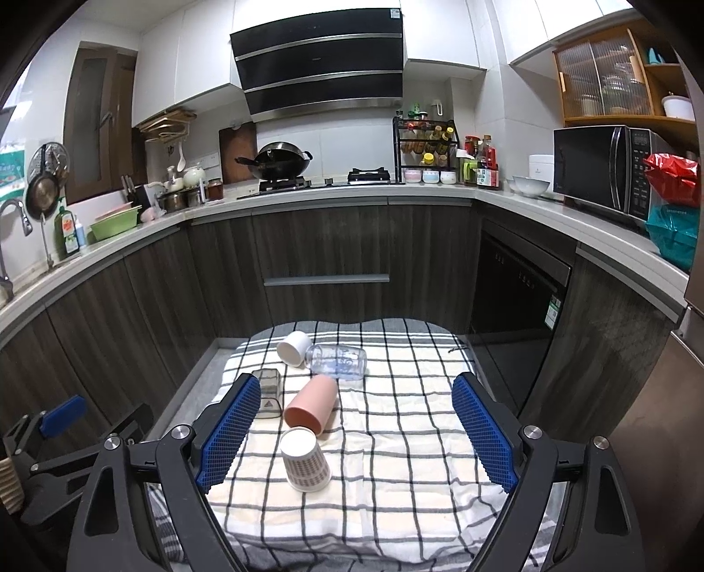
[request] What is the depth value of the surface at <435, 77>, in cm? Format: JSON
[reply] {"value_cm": 111}
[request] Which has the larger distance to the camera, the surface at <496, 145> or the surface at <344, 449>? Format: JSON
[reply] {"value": "surface at <496, 145>"}
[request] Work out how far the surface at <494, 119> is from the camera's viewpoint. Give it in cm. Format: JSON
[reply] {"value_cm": 96}
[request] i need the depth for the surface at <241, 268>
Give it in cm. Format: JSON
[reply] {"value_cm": 122}
